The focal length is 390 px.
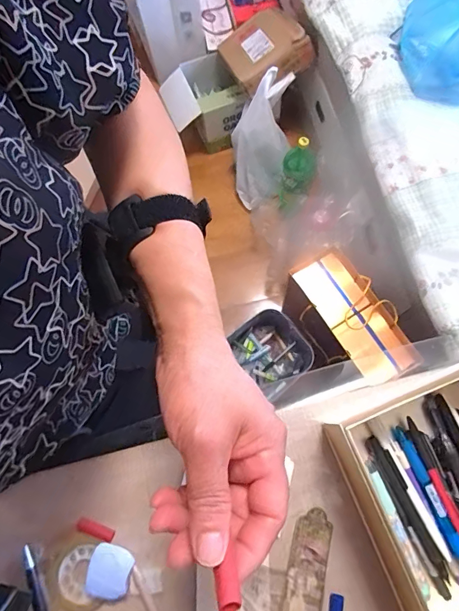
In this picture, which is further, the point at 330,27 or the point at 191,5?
the point at 191,5

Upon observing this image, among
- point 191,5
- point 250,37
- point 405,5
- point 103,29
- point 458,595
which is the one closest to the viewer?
point 103,29

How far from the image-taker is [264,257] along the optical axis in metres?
1.301

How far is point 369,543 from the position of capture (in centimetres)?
39.2

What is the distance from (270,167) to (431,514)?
41.75 inches

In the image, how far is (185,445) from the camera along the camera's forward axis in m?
0.206

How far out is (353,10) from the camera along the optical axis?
37.39 inches

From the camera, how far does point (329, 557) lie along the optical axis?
396 millimetres

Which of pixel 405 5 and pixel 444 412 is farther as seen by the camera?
pixel 405 5

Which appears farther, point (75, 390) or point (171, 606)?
point (171, 606)

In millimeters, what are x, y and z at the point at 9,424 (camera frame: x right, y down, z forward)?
(-111, 60, 212)

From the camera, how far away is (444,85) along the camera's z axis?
829 millimetres

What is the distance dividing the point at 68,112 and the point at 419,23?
98.1cm

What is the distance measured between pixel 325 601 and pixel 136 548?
190 mm

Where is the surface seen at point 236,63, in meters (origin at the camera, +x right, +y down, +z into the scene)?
(0.025, -0.743, 1.147)

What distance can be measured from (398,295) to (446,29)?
599mm

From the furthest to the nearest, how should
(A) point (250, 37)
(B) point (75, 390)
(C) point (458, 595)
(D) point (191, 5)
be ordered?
(D) point (191, 5) > (A) point (250, 37) > (C) point (458, 595) > (B) point (75, 390)

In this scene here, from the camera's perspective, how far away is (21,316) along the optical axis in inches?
7.67

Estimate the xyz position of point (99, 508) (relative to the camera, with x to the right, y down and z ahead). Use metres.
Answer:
(-0.130, 0.205, 0.420)

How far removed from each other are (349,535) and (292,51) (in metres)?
1.189

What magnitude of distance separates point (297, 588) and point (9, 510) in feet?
0.962

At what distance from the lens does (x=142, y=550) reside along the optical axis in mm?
407

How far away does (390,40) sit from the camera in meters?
0.899
